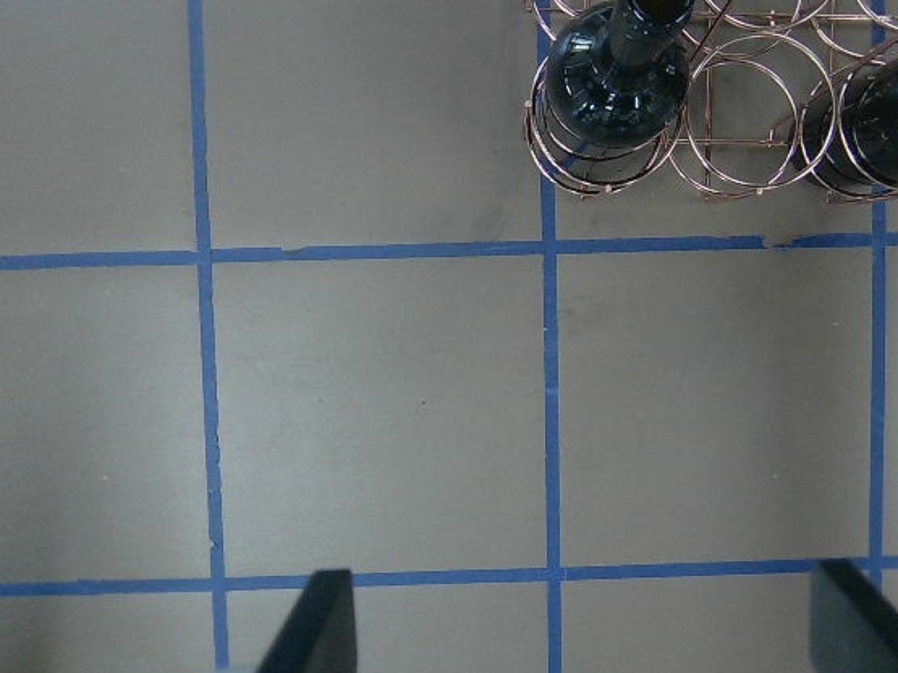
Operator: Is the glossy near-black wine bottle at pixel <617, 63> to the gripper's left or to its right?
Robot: Right
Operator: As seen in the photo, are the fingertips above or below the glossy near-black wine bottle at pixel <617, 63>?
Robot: Below
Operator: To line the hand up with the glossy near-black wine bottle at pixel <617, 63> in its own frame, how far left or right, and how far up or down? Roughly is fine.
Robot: Right: 3cm and up: 15cm
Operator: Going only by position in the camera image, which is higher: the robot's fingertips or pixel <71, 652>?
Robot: The robot's fingertips
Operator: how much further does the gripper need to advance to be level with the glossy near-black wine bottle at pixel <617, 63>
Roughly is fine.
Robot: About 19cm
